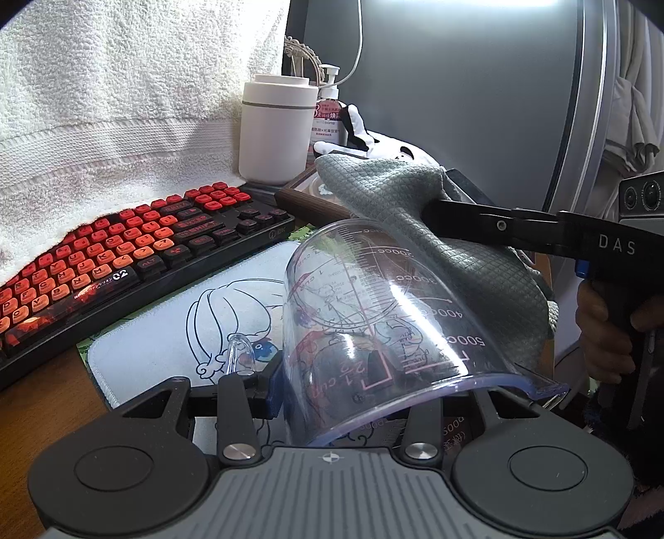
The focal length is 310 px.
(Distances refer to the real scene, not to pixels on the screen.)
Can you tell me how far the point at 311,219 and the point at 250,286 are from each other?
0.137 m

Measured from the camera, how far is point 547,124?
1.508 meters

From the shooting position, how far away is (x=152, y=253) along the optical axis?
0.668ft

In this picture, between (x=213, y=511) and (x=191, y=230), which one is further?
(x=191, y=230)

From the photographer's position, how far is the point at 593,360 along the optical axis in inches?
5.58

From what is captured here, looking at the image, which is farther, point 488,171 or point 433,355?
point 488,171

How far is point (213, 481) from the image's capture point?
51mm

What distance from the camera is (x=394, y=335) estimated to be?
0.084 meters

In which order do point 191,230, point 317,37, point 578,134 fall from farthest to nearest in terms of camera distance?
1. point 578,134
2. point 317,37
3. point 191,230

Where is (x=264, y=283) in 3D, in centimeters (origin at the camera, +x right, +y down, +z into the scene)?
(-5.3, -0.3, 23.2)

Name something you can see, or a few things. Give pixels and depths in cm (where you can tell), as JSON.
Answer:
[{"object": "grey-green waffle cloth", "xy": [469, 265], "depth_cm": 12.6}, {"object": "white tumbler", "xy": [276, 129], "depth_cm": 32.2}, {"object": "clear plastic measuring cup", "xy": [374, 315]}, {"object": "white desk mat", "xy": [174, 332], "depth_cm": 17.8}]

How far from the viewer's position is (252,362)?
0.552ft

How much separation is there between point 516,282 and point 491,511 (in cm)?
10.9

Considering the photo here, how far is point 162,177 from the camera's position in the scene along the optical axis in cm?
30.4

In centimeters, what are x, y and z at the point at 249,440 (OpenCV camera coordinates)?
(-2.0, 3.5, 6.3)

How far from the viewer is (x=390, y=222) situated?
139mm

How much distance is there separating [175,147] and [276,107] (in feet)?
0.414

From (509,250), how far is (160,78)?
352 mm
